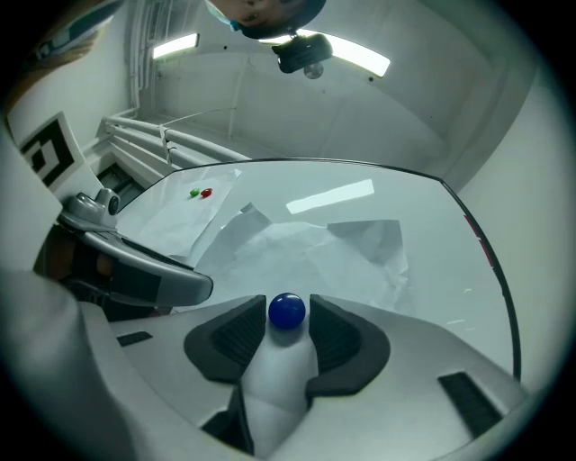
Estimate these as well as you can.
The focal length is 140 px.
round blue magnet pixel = (286, 310)
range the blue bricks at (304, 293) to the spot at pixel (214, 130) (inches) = No blue bricks in view.
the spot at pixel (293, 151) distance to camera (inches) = 72
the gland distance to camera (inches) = Not found.
